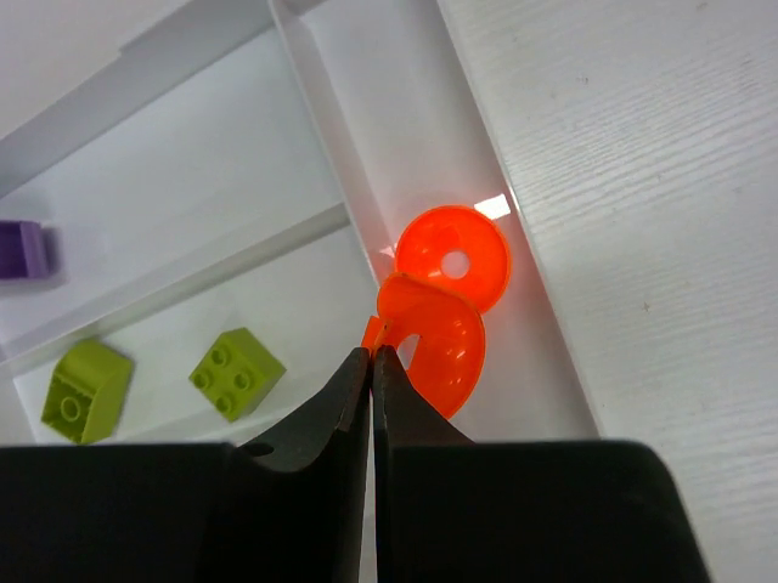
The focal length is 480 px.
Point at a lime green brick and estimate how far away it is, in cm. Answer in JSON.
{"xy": [236, 375], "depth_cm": 22.3}
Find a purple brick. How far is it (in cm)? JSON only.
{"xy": [22, 249], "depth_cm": 25.3}
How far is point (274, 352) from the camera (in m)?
0.241
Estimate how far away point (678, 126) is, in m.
0.188
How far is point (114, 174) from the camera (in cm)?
26.0
